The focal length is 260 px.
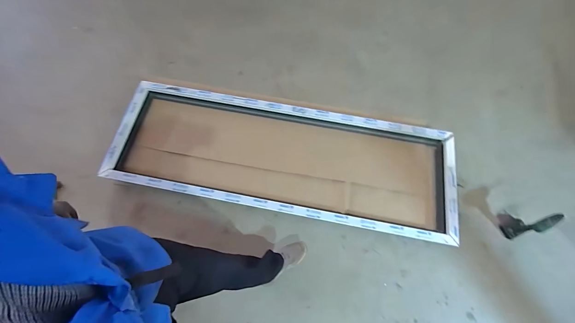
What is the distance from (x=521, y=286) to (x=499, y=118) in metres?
0.884

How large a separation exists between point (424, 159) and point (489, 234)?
0.520m

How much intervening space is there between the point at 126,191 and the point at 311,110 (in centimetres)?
116.0

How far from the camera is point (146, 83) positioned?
171.9 cm

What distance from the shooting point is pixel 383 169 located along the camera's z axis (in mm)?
1496

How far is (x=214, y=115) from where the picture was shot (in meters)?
1.621

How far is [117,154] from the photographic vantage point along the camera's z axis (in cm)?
153.4

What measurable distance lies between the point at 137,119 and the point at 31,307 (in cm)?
163.7

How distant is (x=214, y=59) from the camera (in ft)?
6.552

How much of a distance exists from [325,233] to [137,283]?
112.2 cm

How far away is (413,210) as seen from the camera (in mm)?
1422

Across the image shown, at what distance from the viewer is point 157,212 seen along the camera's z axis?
1458 millimetres

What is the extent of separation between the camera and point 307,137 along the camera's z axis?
1.608m

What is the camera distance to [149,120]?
1.676 metres

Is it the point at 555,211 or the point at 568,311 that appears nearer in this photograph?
the point at 568,311

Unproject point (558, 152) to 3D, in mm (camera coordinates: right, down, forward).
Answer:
(1423, -47, 1386)

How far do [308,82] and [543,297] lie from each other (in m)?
1.754

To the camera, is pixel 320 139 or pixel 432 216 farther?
pixel 320 139

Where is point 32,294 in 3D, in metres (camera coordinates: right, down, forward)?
(-0.234, 0.122, 0.242)

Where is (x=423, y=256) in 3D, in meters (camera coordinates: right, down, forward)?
(0.712, 0.495, 1.377)
